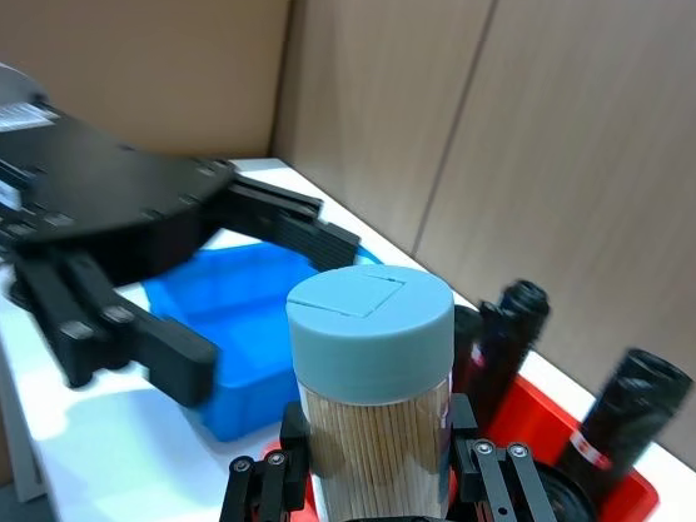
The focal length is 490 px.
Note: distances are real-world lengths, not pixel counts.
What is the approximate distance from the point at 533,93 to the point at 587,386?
0.337m

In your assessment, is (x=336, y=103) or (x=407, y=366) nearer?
(x=407, y=366)

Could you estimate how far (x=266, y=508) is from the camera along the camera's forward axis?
0.413ft

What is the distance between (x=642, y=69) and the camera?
45.4 centimetres

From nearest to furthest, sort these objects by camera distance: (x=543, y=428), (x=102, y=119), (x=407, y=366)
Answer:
(x=407, y=366)
(x=543, y=428)
(x=102, y=119)

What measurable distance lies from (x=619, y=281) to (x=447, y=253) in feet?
0.746

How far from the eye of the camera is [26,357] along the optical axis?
426 millimetres

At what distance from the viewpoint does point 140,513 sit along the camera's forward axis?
0.332 metres

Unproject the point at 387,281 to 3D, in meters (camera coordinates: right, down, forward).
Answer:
(0.011, 0.006, 0.141)

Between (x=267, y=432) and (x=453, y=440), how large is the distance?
0.292 m

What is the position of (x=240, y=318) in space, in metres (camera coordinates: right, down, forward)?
(-0.112, 0.061, 0.522)

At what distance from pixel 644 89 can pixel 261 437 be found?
46.9 cm

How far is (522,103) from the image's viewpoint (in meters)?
0.553

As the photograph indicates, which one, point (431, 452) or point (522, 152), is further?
point (522, 152)

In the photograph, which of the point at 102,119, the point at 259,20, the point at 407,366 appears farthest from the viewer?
the point at 259,20

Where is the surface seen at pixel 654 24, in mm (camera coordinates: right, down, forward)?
(282, -218, 441)

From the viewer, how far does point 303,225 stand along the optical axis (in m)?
0.194

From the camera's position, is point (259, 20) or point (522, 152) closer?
point (522, 152)

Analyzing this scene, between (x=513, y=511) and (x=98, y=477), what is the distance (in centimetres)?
32.7

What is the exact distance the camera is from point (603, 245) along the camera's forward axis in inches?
20.05

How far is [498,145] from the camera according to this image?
23.07 inches

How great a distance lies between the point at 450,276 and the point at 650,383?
380mm

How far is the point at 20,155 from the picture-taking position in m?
0.172
